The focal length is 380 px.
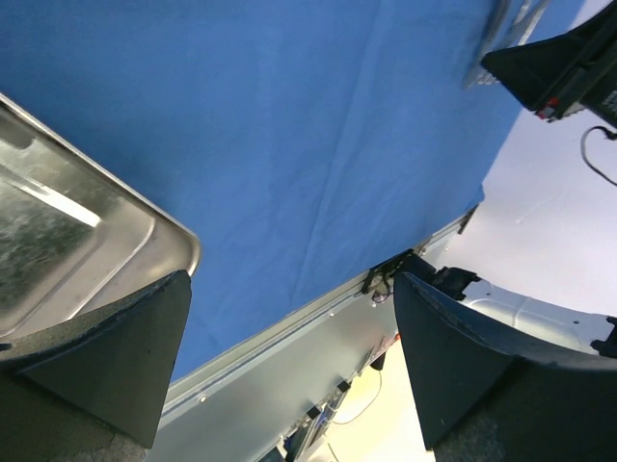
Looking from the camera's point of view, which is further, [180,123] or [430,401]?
[180,123]

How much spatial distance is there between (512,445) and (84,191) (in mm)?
216

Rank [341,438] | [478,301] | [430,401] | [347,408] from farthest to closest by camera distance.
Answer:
[341,438] → [347,408] → [478,301] → [430,401]

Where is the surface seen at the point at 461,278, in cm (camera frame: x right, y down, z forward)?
(25.8, 7.2, 63.0)

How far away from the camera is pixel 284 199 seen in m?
0.340

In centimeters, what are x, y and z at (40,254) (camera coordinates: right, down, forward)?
(-14.6, 1.1, 20.5)

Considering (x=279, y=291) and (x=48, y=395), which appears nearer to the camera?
(x=48, y=395)

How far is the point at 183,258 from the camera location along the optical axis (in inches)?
9.32

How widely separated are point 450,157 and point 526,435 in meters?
0.569

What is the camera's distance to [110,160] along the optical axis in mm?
204

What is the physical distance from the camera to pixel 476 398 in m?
0.078

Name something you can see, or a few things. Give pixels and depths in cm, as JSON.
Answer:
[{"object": "tray", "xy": [76, 241], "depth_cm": 21.7}]

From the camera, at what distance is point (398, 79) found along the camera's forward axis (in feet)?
1.162

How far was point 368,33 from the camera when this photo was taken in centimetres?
28.9

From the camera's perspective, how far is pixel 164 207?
0.249 metres

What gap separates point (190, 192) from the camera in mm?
258

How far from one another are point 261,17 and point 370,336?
0.815 m

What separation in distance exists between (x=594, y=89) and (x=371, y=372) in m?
1.451
